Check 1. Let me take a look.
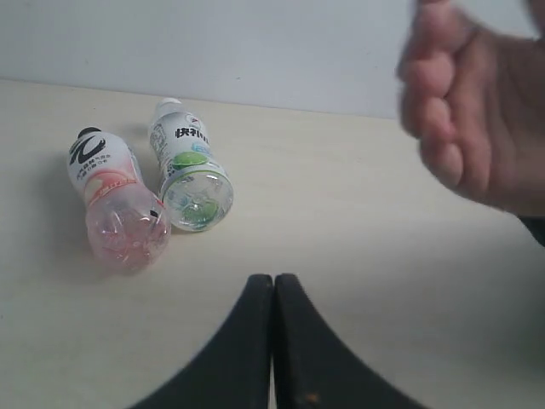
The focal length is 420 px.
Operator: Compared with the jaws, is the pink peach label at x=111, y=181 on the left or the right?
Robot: left
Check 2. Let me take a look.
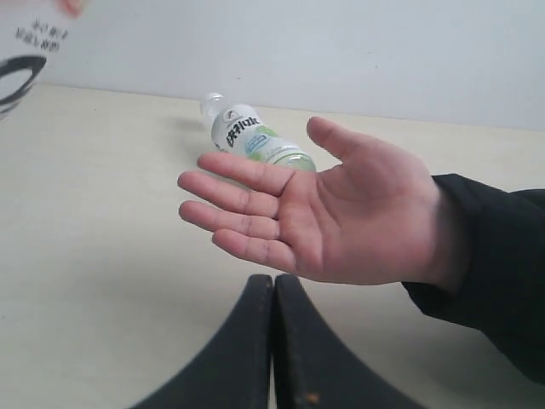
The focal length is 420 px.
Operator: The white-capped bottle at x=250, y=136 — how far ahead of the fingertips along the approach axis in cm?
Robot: 31.9 centimetres
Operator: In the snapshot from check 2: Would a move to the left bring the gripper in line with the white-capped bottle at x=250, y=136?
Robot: yep
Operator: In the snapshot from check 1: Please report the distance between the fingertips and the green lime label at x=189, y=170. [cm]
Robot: 26.1 centimetres
